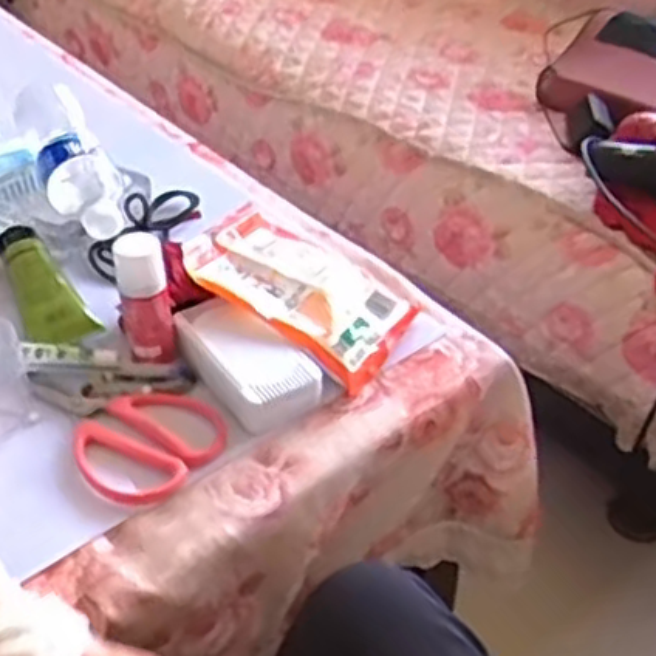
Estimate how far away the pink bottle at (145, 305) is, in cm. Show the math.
Opposite edges: (134, 232), (152, 364)
Physical size ~ 10.0 cm
Size in pixels = sqrt((152 - 134)**2 + (364 - 232)**2) = 133 px
Focal length ~ 910 px
Depth = focal length * physical size / size in pixels = 910 * 10.0 / 133 = 68.4 cm
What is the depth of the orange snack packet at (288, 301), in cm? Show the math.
Opposite edges: (186, 242), (381, 369)
Physical size ~ 19.7 cm
Size in pixels = sqrt((381 - 186)**2 + (369 - 242)**2) = 233 px
Depth = focal length * physical size / size in pixels = 910 * 19.7 / 233 = 76.9 cm
